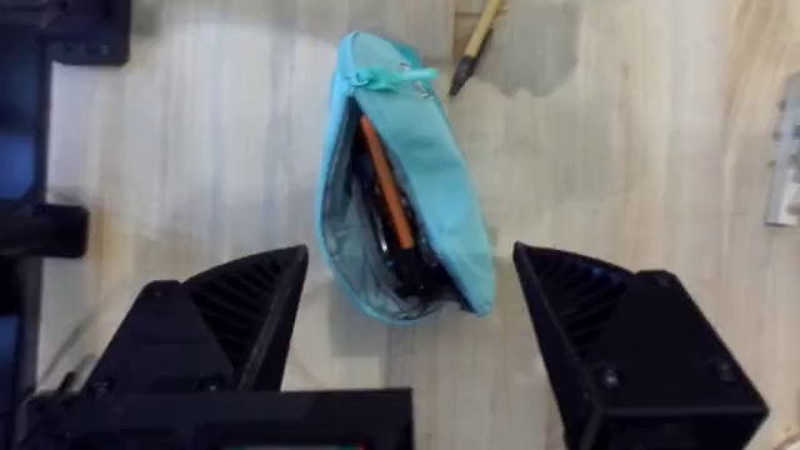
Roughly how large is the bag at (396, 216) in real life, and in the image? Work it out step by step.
Real size ≈ 20.5 cm
Edges: (342, 41), (426, 313)
Size in the image = √((426 - 342)² + (313 - 41)²) = 285 px
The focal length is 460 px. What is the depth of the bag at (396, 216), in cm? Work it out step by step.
Distance = focal length × real size / size in the image = 460 × 20.5 / 285 = 33.1 cm
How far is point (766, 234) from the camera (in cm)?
37.5
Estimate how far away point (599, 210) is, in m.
0.383
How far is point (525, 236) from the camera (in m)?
0.386
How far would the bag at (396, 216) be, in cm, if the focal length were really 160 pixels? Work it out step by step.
Distance = focal length × real size / size in the image = 160 × 20.5 / 285 = 11.5 cm
